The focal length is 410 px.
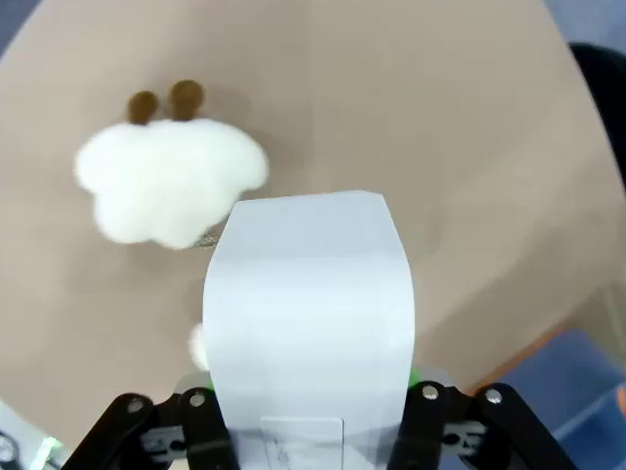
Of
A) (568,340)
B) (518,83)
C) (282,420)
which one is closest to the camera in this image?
(282,420)

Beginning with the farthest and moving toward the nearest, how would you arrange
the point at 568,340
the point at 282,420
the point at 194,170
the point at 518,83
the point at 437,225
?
1. the point at 568,340
2. the point at 437,225
3. the point at 518,83
4. the point at 194,170
5. the point at 282,420

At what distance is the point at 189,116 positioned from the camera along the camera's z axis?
0.202 m

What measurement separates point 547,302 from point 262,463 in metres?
0.293

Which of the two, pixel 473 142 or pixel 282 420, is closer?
pixel 282 420

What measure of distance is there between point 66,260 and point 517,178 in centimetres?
32.0

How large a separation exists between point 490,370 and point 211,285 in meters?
0.325

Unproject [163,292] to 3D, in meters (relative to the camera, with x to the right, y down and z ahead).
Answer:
(-0.104, 0.040, 0.274)

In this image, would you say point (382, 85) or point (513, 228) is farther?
point (513, 228)

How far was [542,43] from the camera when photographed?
8.46 inches

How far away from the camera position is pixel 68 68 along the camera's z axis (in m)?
0.204

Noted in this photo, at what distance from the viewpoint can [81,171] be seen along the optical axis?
0.202 meters

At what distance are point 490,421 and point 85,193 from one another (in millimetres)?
254

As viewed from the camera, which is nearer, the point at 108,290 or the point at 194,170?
the point at 194,170

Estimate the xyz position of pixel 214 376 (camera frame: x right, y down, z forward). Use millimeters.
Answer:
(-22, 32, 88)

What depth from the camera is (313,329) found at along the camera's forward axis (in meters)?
0.083

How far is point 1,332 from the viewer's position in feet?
0.913

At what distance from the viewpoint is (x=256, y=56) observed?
0.699 feet

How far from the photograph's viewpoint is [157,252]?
0.260 metres

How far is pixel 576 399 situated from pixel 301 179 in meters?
0.263

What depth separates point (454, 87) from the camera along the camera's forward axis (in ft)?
0.746

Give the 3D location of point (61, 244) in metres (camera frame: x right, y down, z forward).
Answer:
(-0.176, 0.007, 0.251)
